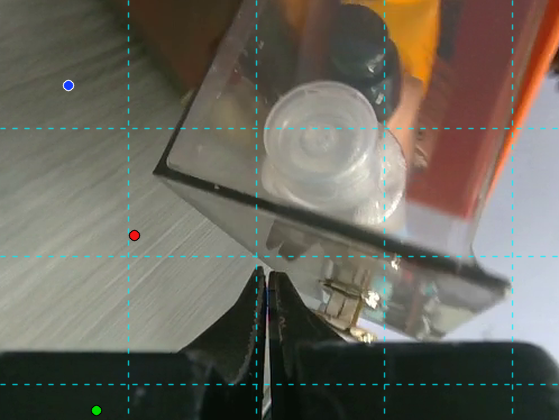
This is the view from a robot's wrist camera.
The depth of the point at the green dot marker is 0.031 meters.
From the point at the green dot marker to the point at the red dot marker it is 0.197 meters.
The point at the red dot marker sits 0.219 meters from the camera.
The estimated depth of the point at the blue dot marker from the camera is 0.162 meters.
